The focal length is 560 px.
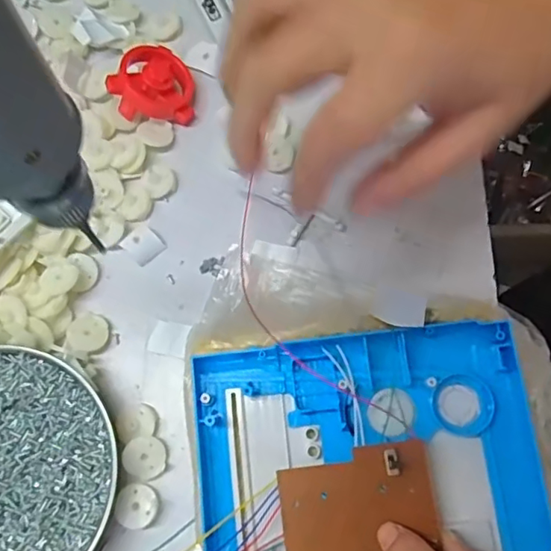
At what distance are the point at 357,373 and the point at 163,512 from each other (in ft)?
0.436

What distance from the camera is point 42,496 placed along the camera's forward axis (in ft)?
1.003

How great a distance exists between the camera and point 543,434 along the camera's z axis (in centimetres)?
28.0

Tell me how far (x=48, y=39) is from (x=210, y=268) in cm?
20.1

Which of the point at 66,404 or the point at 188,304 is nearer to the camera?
the point at 66,404

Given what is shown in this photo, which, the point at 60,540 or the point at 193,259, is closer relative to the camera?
the point at 60,540

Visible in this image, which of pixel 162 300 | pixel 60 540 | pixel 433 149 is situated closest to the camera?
pixel 433 149

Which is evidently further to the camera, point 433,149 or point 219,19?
point 219,19

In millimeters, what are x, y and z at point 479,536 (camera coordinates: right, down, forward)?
(100, 127, 272)

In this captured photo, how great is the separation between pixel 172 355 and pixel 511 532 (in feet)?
0.660

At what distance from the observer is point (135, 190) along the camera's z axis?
0.360 m

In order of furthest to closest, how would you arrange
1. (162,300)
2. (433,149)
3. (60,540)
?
1. (162,300)
2. (60,540)
3. (433,149)

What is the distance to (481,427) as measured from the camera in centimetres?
28.0

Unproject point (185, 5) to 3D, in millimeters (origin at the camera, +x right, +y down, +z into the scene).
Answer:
(-62, -187, 387)

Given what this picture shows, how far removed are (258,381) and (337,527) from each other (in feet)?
0.261

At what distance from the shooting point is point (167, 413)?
0.324m

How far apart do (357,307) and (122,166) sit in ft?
0.565

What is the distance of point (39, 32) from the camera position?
0.385 m

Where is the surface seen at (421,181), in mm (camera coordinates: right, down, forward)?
(57, -37, 218)

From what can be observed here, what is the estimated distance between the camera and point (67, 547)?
0.295 m

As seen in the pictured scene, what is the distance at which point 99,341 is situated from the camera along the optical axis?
1.083ft

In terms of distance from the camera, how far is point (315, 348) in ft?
0.934
